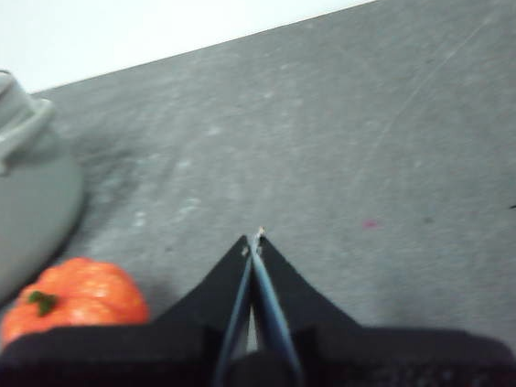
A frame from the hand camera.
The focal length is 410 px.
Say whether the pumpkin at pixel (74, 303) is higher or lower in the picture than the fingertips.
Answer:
lower
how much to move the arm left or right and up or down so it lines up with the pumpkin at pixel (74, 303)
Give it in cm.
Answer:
left by 10.1 cm; down by 8.6 cm
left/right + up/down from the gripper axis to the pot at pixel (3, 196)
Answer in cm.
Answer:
left by 18.3 cm; down by 5.8 cm
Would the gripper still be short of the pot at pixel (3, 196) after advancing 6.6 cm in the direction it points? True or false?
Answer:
true
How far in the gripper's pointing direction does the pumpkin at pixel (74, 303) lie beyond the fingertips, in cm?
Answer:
7.7 cm
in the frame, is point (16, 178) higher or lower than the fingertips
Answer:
higher
